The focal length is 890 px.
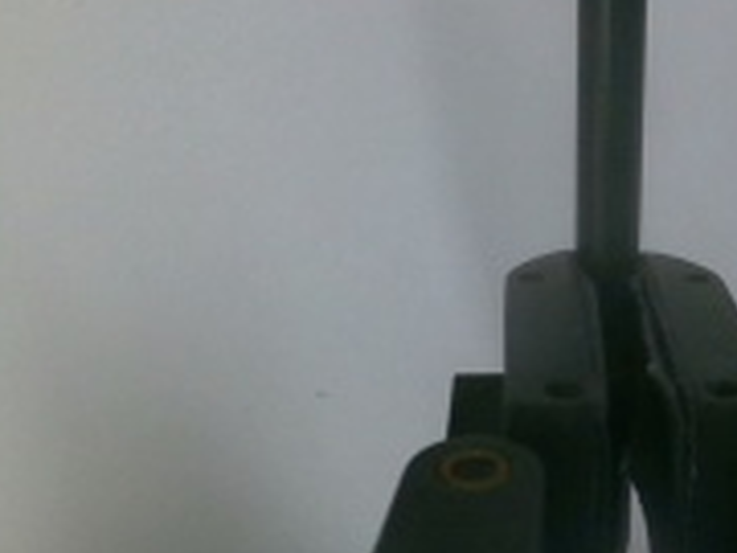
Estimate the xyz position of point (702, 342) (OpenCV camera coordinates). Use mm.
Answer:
(29, 6, 74)

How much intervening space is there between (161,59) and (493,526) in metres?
0.163

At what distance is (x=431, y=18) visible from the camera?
7.38 inches

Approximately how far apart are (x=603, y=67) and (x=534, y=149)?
93mm

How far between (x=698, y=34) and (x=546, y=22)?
3.1 centimetres

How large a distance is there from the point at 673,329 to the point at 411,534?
31mm

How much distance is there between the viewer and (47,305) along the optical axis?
0.605 feet

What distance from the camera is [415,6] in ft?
0.622

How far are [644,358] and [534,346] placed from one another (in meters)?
0.012

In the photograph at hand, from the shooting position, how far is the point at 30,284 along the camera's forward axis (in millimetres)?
187

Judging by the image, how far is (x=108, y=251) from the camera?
18.5cm

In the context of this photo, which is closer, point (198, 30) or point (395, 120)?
point (395, 120)

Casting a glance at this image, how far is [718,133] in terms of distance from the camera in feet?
0.526

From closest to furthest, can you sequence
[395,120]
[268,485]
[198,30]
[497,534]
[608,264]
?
[497,534] < [608,264] < [268,485] < [395,120] < [198,30]

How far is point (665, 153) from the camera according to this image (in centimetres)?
16.2

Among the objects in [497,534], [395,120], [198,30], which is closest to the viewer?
[497,534]

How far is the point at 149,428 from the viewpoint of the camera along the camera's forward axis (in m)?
0.168

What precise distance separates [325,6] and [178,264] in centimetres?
6.4

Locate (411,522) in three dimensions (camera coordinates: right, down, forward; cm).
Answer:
(0.3, 1.7, 6.2)

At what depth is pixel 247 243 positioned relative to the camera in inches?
7.01

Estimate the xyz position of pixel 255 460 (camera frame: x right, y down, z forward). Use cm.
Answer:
(-1.9, 3.2, 16.0)

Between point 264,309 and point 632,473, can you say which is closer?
point 632,473

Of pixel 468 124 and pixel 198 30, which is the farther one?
pixel 198 30
